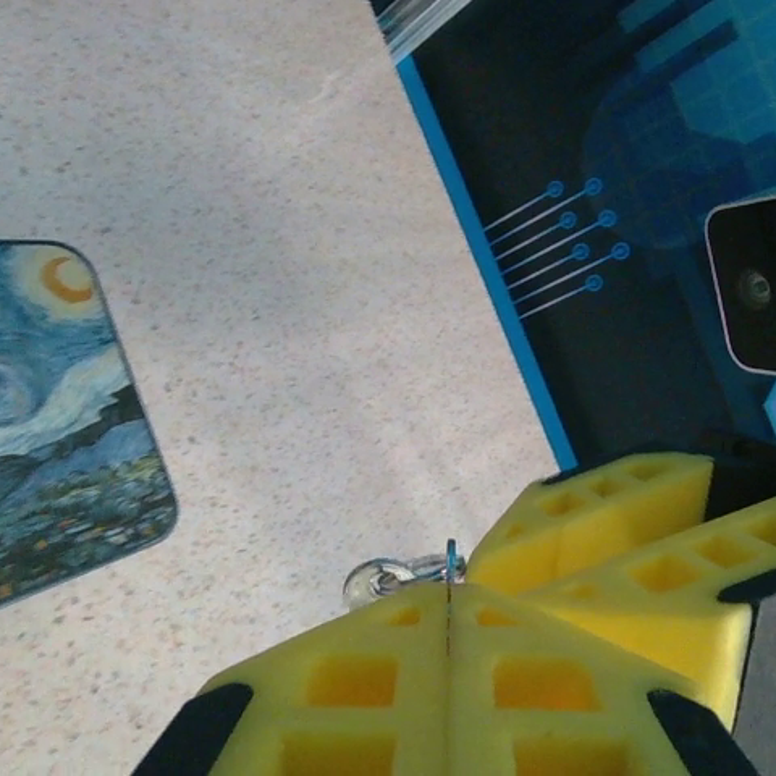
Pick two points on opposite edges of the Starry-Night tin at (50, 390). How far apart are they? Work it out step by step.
Actual size: about 13.3 cm
Edges: (50, 241), (50, 586)
Size in pixels = 586 - 241 = 345 px
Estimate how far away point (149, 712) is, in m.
0.29
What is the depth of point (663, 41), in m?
0.60
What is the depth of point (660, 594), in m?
0.10
